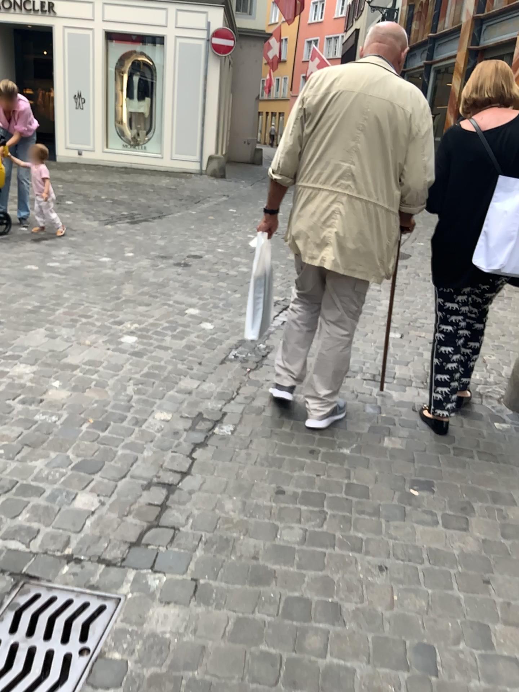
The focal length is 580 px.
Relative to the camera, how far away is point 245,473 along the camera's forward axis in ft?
7.37

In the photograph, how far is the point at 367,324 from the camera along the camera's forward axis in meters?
3.56

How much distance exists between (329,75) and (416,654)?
6.30ft

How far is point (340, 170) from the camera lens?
216cm

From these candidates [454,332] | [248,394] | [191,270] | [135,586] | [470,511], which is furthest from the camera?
[191,270]

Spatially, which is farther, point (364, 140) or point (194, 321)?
point (194, 321)

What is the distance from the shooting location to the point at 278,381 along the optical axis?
2.86 metres

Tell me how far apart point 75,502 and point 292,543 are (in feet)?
2.48

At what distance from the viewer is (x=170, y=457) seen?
7.62ft

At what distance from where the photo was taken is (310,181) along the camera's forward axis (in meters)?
2.23

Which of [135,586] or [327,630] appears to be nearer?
[327,630]

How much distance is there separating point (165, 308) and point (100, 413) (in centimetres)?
154

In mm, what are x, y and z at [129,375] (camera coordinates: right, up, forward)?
(-662, -192, 2969)

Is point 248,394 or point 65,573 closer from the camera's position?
point 65,573

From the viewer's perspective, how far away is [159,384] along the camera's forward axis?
2.93m

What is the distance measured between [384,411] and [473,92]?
4.74 feet

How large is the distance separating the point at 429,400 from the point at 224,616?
54.9 inches

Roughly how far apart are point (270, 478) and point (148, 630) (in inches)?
31.4

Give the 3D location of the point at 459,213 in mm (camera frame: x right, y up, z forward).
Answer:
(804, 499, 2309)

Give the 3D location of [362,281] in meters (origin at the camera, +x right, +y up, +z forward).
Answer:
(0.42, 0.23, 2.36)

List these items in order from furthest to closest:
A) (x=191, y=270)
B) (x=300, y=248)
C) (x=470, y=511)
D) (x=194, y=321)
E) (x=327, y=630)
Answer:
(x=191, y=270) → (x=194, y=321) → (x=300, y=248) → (x=470, y=511) → (x=327, y=630)

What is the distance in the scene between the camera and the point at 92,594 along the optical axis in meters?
1.64

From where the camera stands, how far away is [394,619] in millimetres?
1590
